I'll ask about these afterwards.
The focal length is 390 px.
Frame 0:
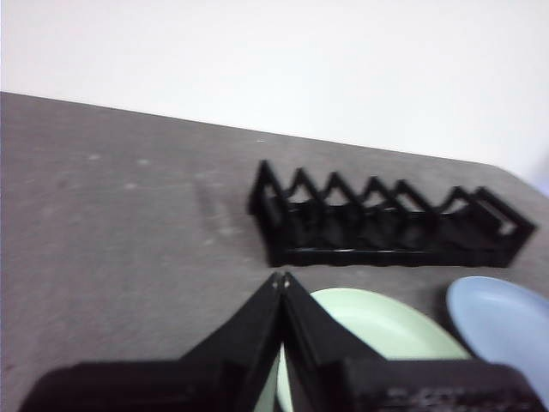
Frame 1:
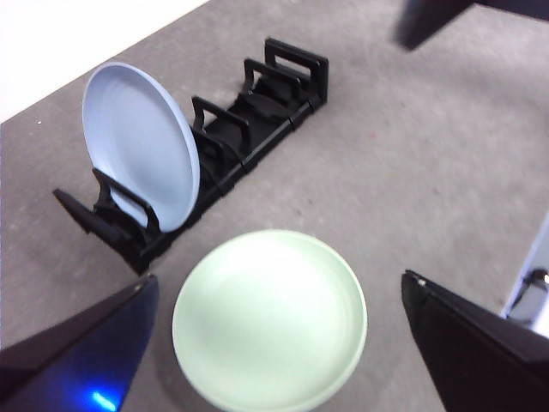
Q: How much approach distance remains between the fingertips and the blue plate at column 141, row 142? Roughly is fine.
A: 35 cm
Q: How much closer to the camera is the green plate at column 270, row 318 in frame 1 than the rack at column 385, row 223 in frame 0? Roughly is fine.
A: 13 cm
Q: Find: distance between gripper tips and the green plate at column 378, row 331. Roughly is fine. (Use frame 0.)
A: 29 cm
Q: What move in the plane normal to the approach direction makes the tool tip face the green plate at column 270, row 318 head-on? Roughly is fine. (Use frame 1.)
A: 1 cm to the left and 19 cm down
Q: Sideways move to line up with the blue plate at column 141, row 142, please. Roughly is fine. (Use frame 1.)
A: 17 cm to the left
